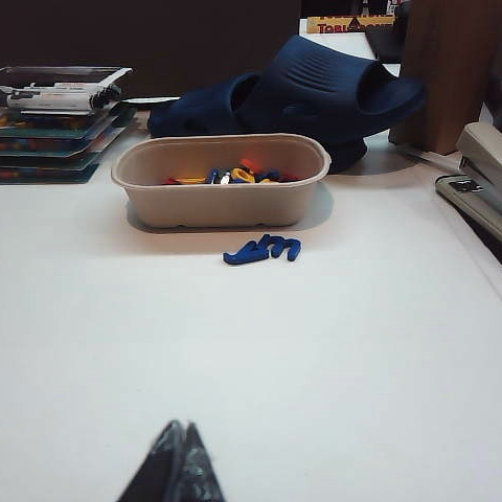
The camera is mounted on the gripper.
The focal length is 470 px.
Operator: How far are the fingers' ends from the stapler @ column 500, row 190?
Robot: Approx. 14.8 inches.
